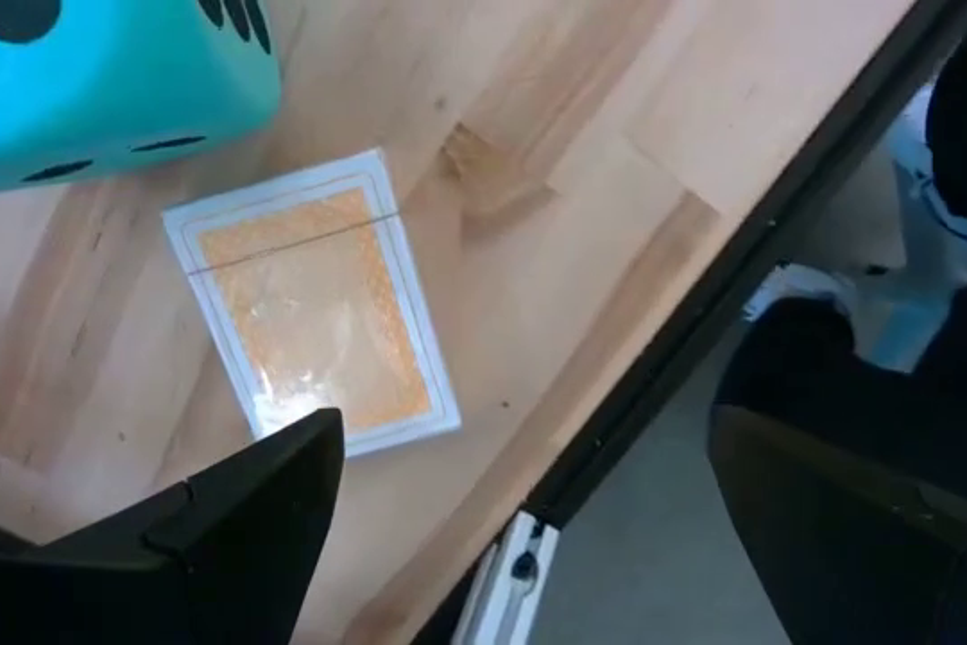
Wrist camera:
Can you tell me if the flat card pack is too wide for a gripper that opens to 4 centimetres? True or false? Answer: True.
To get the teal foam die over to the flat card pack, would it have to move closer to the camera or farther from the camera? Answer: Farther.
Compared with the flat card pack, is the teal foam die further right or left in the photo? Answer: Left.
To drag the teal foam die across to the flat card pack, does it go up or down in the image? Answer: Down.
